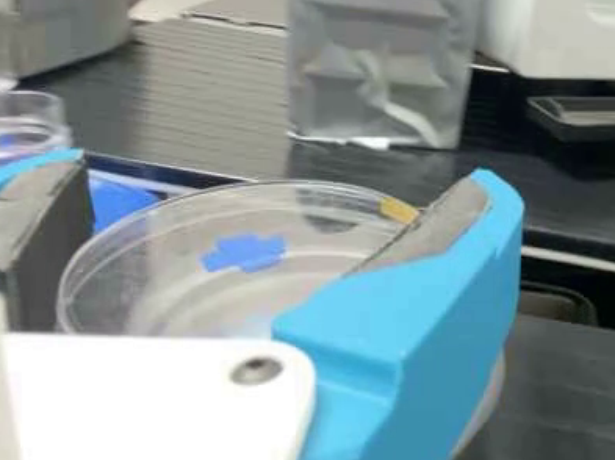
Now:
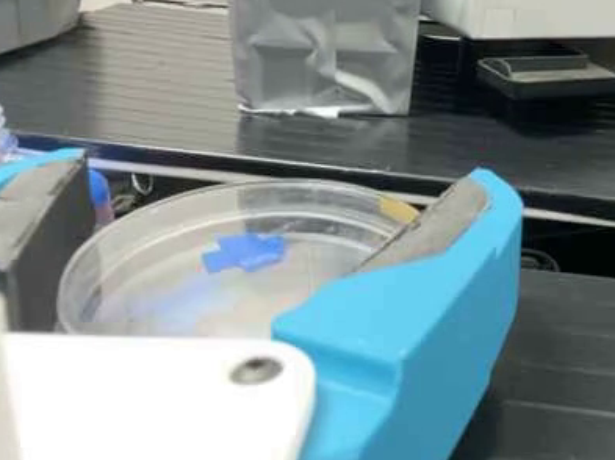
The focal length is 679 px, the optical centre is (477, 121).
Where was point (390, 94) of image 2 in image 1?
[439, 129]
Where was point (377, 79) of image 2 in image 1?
[427, 112]
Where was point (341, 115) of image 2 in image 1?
[390, 146]
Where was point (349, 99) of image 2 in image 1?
[398, 131]
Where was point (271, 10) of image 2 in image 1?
[328, 39]
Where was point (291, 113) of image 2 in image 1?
[341, 143]
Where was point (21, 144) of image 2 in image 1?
hidden
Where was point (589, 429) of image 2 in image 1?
out of view
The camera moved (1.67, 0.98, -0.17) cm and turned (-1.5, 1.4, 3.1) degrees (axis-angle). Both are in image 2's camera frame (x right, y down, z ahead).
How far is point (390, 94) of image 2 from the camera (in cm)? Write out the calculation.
In image 1: (439, 129)
Lens distortion: small
Corrected for the turn = (439, 129) rotated by (1.5, -1.4, -3.1) degrees = (422, 114)
Parallax in x = 422 − 390 = 32 px
Pixels from centre = 422 − 477 = -55 px
Depth = (focal length × move right − pixels from centre × move ahead) / parallax = (679 × 1.67 − (-55) × (-0.17)) / 32 = (1133.93 − 9.35) / 32 = 1124.58 / 32 = 35.1 cm
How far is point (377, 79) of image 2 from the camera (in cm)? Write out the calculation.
In image 1: (427, 112)
Lens distortion: small
Corrected for the turn = (427, 112) rotated by (1.5, -1.4, -3.1) degrees = (409, 97)
Parallax in x = 409 − 377 = 32 px
Pixels from centre = 409 − 477 = -68 px
Depth = (focal length × move right − pixels from centre × move ahead) / parallax = (679 × 1.67 − (-68) × (-0.17)) / 32 = (1133.93 − 11.56) / 32 = 1122.37 / 32 = 35.1 cm
